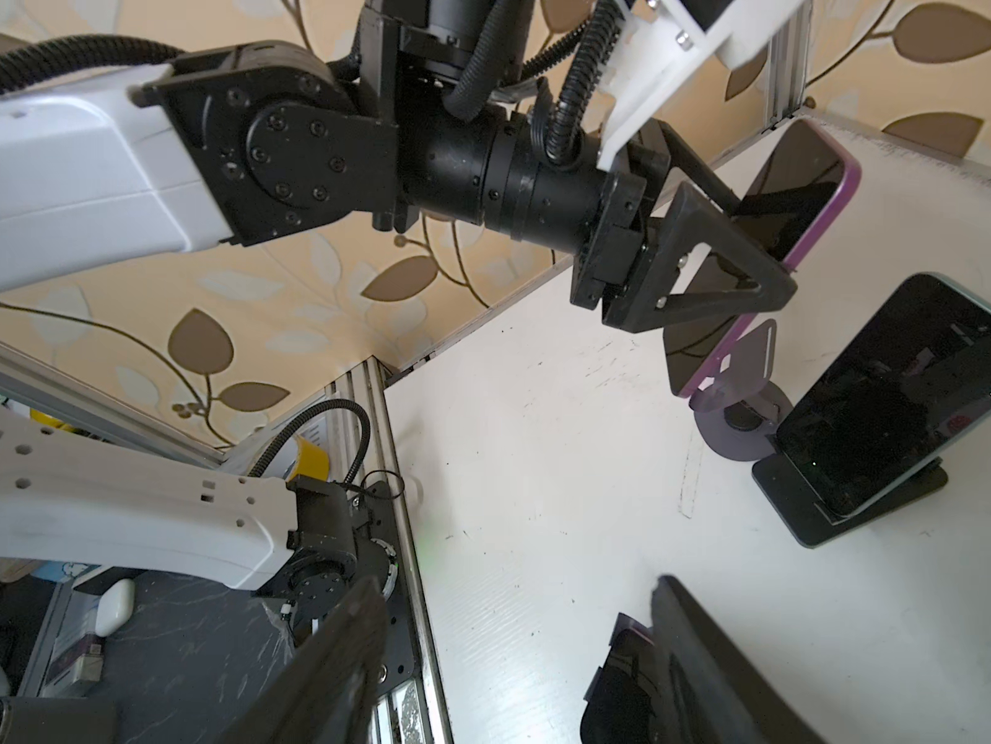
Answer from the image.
Operator: Moving the pink phone at (807, 181) which way, left or right, would make it more off-centre in the picture?
Robot: right
Operator: Placing a thin print of this photo face down on a lightbox and looking down through the paper, which side would the pink phone at (807, 181) appear on: right or left?
Robot: left
Operator: Suppose someone pokes the phone stand at (745, 389) so it slides left in the picture; does it go away from the centre or toward the centre of the frame?
Robot: toward the centre
